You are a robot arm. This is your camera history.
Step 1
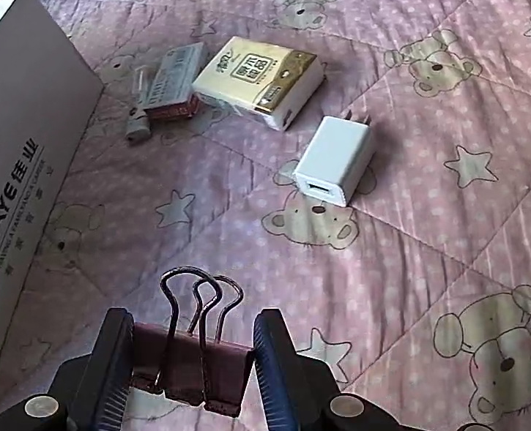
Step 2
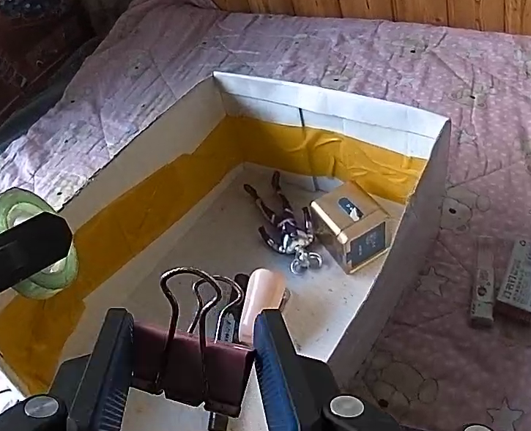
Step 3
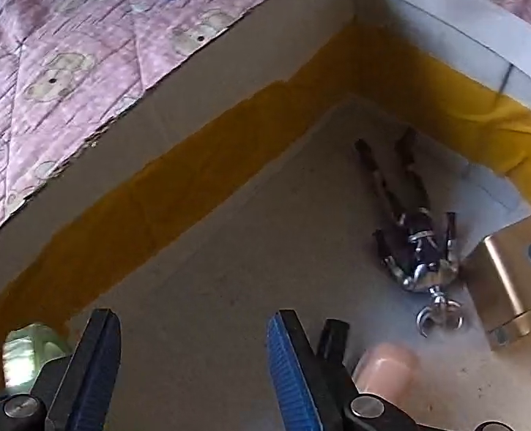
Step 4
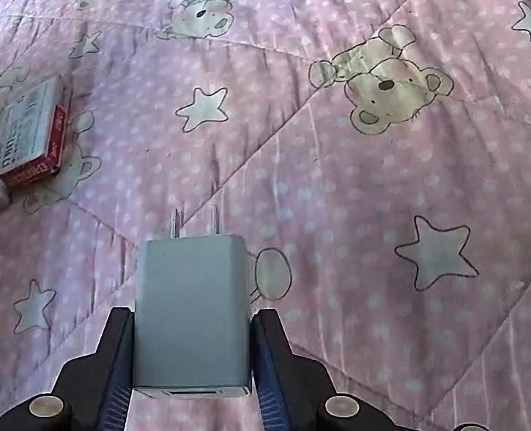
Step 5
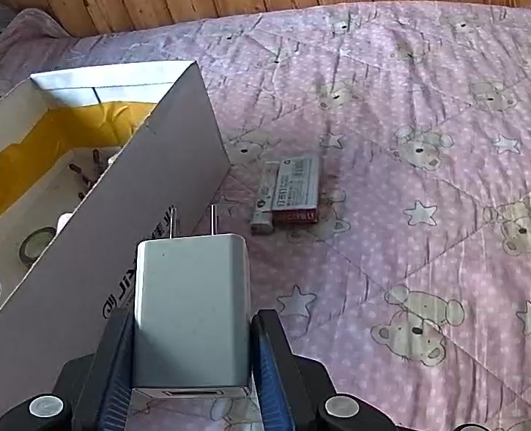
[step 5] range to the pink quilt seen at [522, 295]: 28.5 cm.
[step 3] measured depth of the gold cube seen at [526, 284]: 18.5 cm.
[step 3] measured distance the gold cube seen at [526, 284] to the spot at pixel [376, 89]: 14.5 cm.
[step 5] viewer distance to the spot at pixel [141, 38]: 74.5 cm.
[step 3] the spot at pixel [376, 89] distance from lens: 26.4 cm.
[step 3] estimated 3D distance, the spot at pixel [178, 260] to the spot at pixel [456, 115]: 17.7 cm.
